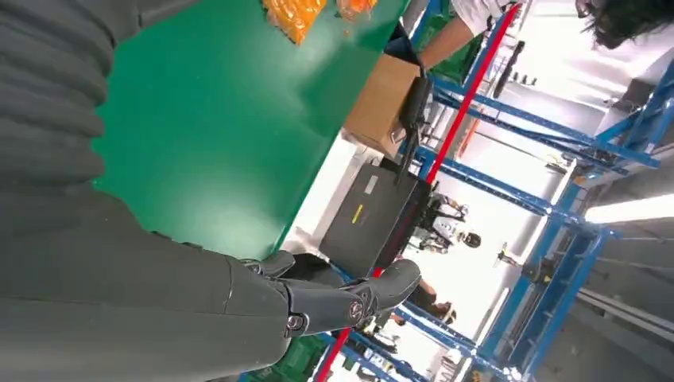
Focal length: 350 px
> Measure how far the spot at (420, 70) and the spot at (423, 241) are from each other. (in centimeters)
They're about 319.0 centimeters apart.
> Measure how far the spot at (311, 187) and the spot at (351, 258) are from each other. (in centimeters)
They're about 32.0 centimeters apart.
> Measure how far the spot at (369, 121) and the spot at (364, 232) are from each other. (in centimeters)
They're about 38.1 centimeters apart.
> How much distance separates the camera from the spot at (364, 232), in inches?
About 42.7 inches from the camera.
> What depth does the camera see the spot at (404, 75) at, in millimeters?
824 millimeters.
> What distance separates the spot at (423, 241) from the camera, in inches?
Looks like 150.7 inches.
